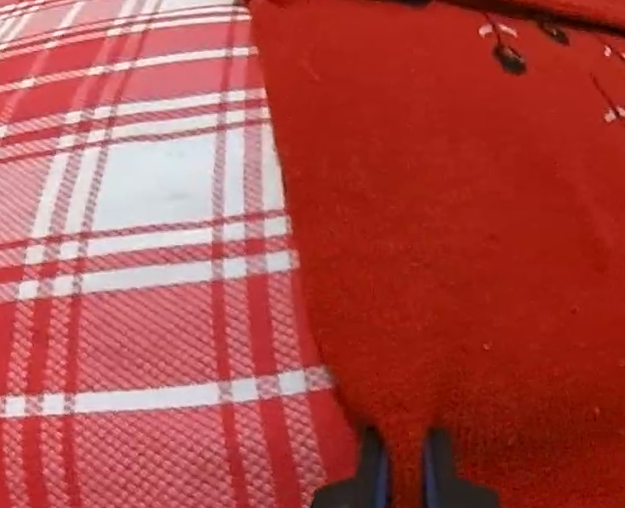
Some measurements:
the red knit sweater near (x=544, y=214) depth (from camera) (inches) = 6.5
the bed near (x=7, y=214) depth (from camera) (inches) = 6.2
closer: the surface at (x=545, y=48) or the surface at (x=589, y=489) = surface at (x=589, y=489)
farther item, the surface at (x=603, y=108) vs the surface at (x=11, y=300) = surface at (x=603, y=108)
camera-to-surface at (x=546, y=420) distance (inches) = 4.5
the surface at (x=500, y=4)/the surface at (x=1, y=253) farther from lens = surface at (x=500, y=4)
